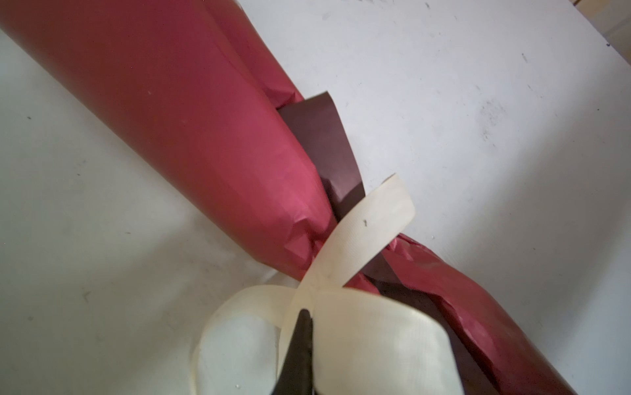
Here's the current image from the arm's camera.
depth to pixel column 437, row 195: 21 cm.
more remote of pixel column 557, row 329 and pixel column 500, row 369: Pixel column 557, row 329.
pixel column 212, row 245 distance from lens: 16 cm.
